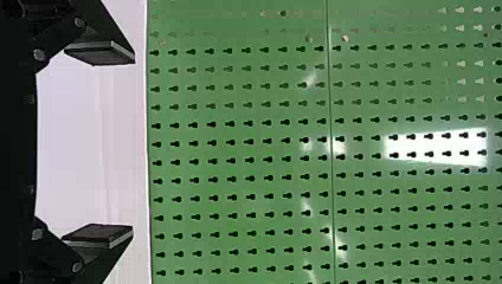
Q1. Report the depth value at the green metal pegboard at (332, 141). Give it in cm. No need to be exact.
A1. 64

